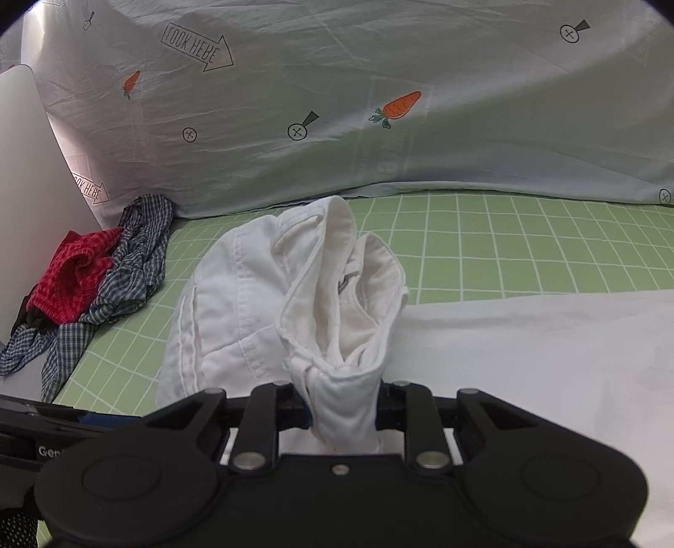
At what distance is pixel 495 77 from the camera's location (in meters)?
0.292

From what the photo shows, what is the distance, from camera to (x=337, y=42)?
0.302 meters

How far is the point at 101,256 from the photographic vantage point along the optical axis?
374mm

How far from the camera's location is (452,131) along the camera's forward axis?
0.357 metres

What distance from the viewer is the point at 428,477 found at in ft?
0.166

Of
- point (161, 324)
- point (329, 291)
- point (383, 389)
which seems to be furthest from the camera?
point (161, 324)

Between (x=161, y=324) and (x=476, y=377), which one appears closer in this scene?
(x=476, y=377)

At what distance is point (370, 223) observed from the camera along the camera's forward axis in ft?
1.238

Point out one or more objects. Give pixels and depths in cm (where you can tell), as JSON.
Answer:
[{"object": "flat white cloth", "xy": [548, 358], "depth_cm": 17.4}, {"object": "pale printed sheet", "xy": [379, 106], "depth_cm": 35.5}, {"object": "white trousers", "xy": [295, 304]}]

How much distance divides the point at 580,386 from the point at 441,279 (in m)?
0.161

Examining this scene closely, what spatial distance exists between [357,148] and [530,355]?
34.0cm

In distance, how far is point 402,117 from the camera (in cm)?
35.4

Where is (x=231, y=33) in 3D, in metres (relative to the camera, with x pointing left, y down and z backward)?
(0.152, -0.348, -0.295)

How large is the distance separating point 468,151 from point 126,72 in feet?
1.949

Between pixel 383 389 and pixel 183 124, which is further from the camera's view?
pixel 183 124

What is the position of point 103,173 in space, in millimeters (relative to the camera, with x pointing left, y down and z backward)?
(566, -279, -540)

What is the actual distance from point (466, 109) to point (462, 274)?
22.5 cm

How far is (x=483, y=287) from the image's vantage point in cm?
26.2
